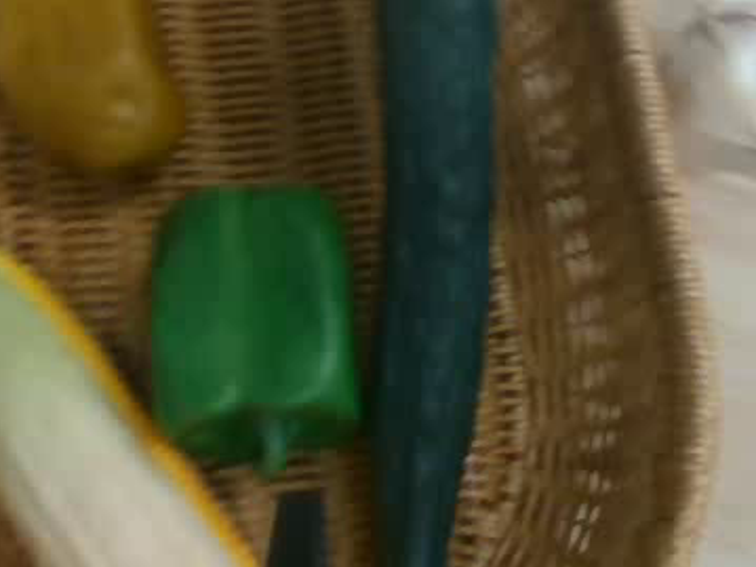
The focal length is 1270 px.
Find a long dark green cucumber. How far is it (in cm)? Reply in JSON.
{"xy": [434, 199], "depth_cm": 35.4}
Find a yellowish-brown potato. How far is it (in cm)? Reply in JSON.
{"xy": [76, 36], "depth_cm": 40.2}
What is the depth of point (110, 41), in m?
0.402
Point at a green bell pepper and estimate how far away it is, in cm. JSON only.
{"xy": [255, 325], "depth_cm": 36.8}
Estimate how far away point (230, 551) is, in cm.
37.1
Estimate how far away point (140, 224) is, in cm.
43.1
